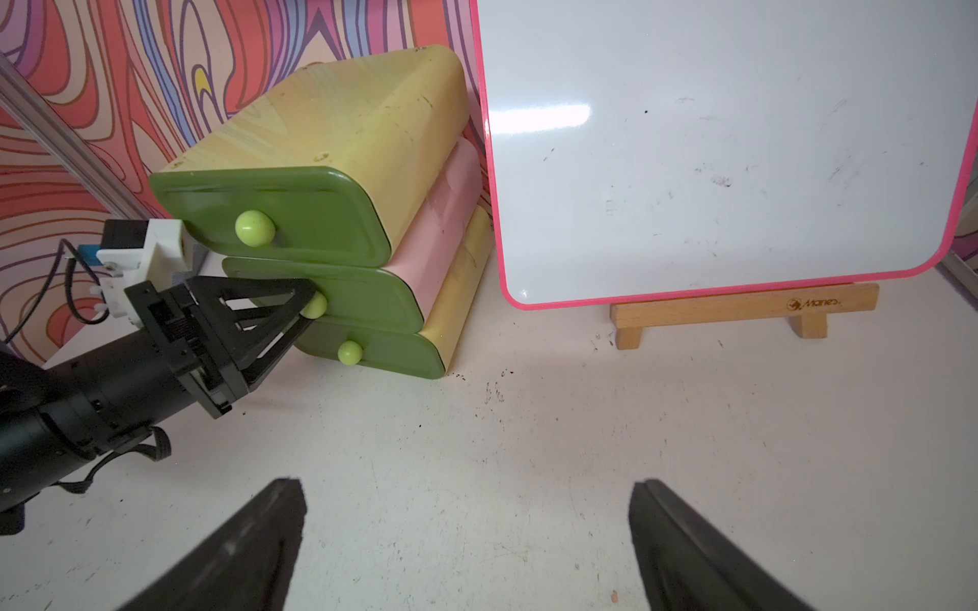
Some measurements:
In this photo, the way the drawer seen at (338,122) must go, left or right, to reach the whiteboard seen at (741,158) is right.
The vertical direction in the image that takes the gripper away from the whiteboard seen at (741,158) is down.
